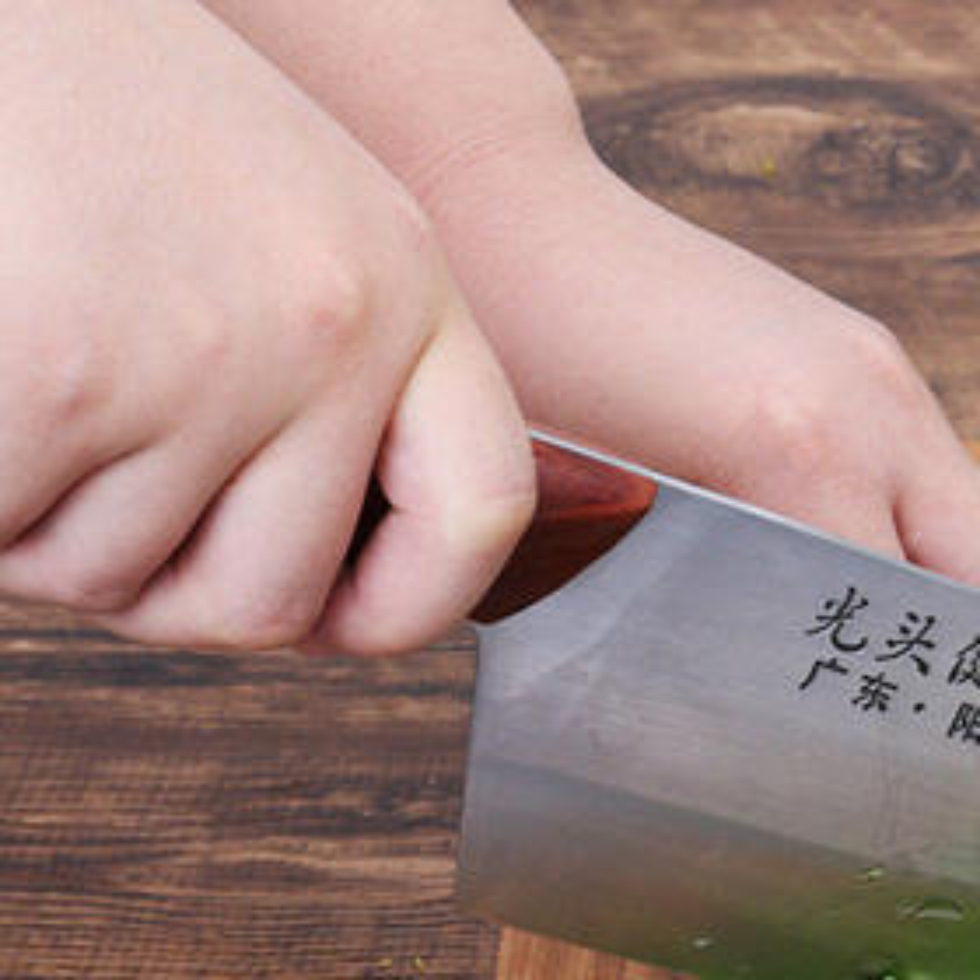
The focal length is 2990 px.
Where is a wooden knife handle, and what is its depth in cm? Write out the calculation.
Pixel: (554, 526)
Edges: (351, 558), (656, 491)
Size in the image = √((656 − 351)² + (558 − 491)²) = 312 px
Physical size ≈ 4.5 cm
Distance from the camera = focal length × physical size / size in the image = 2990 × 4.5 / 312 = 43.1 cm
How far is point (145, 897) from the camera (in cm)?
53.8
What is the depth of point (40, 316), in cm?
34.7
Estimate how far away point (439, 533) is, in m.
0.385
